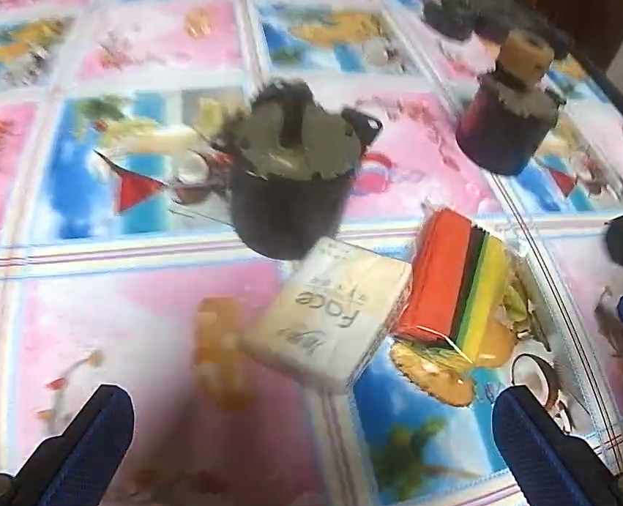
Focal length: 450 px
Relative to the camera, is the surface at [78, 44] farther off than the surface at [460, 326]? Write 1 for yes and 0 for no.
1

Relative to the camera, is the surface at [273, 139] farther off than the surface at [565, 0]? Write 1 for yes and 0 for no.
0

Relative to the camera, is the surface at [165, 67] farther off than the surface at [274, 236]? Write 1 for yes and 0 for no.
1

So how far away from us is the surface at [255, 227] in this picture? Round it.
Somewhere near 21 cm.

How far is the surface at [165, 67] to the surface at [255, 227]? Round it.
It comes to 18 cm.

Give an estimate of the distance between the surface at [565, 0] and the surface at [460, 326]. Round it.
Just about 149 cm.

